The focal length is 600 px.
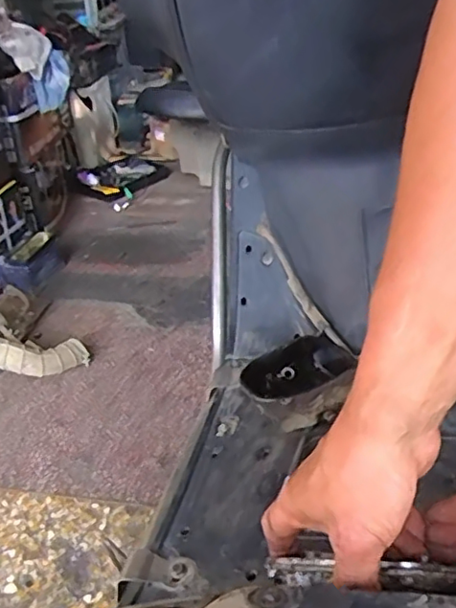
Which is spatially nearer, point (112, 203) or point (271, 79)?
point (271, 79)

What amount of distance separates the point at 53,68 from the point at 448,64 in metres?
1.269

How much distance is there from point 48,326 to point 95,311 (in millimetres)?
104

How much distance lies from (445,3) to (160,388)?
2.766 feet

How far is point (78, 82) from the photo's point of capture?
5.674 ft

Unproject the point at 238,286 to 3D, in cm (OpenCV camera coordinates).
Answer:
(1.2, -2.2, 81.2)

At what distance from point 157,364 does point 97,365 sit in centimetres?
11.4

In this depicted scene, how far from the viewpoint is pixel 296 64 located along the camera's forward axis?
537 millimetres

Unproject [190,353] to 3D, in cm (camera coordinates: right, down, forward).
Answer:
(-7.4, 9.6, 113.4)

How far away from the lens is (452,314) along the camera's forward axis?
31.1cm

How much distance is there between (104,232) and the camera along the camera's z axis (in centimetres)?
155.6

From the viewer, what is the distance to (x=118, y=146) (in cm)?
199.2

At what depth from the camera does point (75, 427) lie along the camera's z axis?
0.981 meters

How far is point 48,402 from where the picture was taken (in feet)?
3.394

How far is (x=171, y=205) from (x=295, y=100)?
1.115 m

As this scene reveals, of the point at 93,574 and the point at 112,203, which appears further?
the point at 112,203

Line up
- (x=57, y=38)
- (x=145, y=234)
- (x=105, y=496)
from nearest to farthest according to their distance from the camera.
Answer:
(x=105, y=496) < (x=145, y=234) < (x=57, y=38)

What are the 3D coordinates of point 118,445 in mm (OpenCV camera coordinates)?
(-179, 231, 949)

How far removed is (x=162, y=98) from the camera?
1.422 metres

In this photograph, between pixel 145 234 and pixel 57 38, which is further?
pixel 57 38

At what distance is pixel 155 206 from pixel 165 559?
1.264m

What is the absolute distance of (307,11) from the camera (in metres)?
0.494

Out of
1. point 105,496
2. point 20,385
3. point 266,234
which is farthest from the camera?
point 20,385
